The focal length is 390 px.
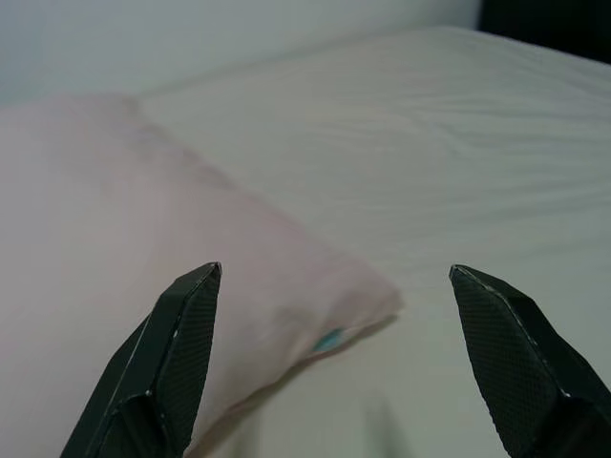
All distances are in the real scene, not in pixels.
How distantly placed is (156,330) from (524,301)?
0.259 feet

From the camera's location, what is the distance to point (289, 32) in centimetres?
84.0

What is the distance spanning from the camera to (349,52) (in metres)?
0.848

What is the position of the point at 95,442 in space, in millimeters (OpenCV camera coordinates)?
(-32, 34, 61)

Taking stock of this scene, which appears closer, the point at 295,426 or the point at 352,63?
the point at 295,426

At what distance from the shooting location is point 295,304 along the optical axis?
24.8 centimetres

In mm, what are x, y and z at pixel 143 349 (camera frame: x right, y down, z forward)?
(-30, 24, 74)

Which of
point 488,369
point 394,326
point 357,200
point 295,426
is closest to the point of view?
point 488,369

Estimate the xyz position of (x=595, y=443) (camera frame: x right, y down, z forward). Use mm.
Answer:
(48, 36, 64)

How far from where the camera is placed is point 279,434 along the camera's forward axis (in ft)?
0.740

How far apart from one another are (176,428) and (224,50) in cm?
85.7

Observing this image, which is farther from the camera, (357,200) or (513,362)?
(357,200)

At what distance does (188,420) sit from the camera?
82 mm

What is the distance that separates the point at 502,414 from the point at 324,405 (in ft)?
0.566

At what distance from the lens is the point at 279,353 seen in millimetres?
234

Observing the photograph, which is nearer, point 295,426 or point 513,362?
point 513,362

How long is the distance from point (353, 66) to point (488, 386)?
31.54 inches

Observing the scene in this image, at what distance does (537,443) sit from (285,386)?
194mm

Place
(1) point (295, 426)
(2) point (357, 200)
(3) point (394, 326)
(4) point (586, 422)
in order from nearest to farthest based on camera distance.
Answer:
(4) point (586, 422) → (1) point (295, 426) → (3) point (394, 326) → (2) point (357, 200)

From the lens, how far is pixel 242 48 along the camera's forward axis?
0.825 meters

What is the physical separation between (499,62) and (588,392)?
894 millimetres

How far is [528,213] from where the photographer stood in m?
0.406

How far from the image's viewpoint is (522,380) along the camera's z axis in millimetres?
76
